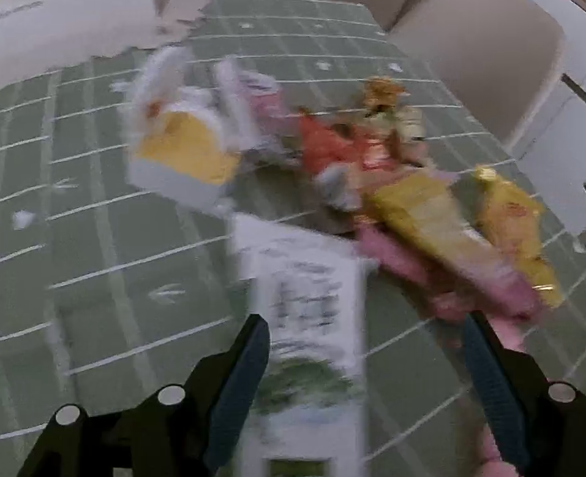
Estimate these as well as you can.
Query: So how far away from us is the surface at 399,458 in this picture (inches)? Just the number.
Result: 6
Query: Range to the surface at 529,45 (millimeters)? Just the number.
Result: 624
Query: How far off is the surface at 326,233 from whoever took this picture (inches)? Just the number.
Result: 9
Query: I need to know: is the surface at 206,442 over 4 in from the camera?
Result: no
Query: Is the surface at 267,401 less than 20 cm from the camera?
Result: yes
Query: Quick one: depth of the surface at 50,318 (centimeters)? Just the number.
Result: 16
